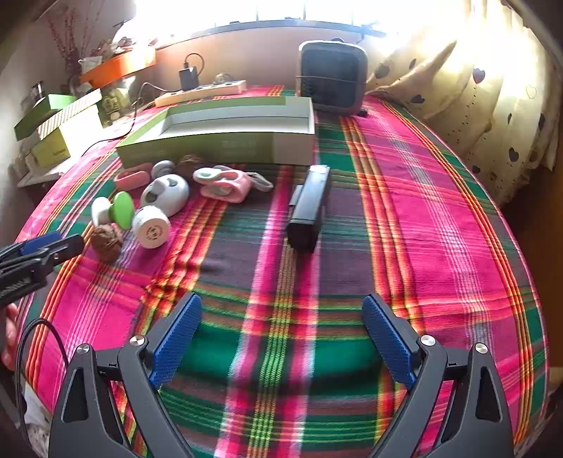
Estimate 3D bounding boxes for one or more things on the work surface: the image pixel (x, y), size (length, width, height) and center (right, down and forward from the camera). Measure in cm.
black rectangular device: [308, 201]; [6.4, 2.2, 2.6]; [2.0, -1.5, 15.0] cm

